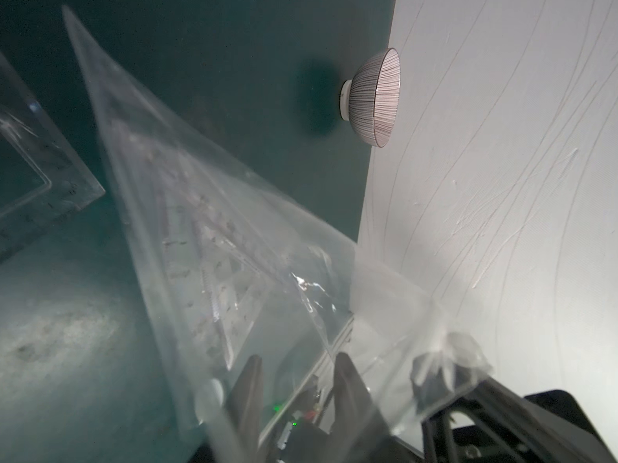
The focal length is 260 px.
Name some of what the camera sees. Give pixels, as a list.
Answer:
- clear ruler [217,281]

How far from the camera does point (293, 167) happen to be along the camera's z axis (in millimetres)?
291

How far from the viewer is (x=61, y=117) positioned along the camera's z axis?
0.11 metres

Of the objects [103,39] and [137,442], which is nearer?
[103,39]

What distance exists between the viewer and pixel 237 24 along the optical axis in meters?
0.18

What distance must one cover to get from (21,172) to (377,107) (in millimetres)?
382

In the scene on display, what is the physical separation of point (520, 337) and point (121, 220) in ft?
2.12

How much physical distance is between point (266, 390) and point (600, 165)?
1.902 feet

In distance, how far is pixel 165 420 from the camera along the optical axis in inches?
8.31

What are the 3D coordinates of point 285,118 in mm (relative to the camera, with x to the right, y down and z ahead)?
(-25, -106, 259)

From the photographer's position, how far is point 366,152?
1.633 feet

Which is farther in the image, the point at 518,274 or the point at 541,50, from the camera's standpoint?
the point at 518,274

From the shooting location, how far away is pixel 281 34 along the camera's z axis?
0.749 feet

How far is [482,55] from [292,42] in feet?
1.29

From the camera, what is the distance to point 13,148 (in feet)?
0.34

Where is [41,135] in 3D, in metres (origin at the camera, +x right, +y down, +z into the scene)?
(-0.119, -0.040, 0.109)

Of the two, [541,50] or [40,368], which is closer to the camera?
[40,368]

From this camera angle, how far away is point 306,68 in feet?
0.89
